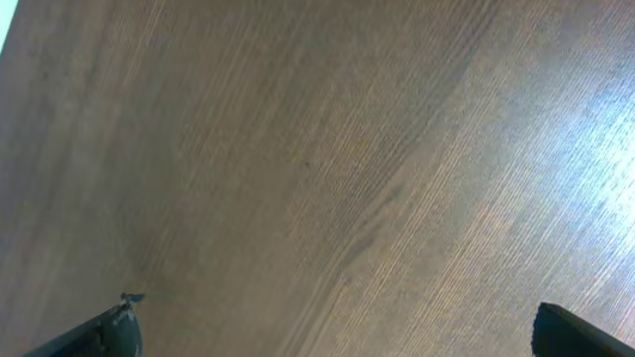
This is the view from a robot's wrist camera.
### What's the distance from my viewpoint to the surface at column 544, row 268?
32.6 centimeters

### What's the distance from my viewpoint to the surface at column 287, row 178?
36.0 centimeters

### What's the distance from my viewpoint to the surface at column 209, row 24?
36.2 centimeters

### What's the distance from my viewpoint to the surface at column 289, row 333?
37.1 centimeters

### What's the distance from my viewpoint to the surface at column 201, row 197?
37.7 centimeters

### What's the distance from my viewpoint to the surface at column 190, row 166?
37.6 centimeters

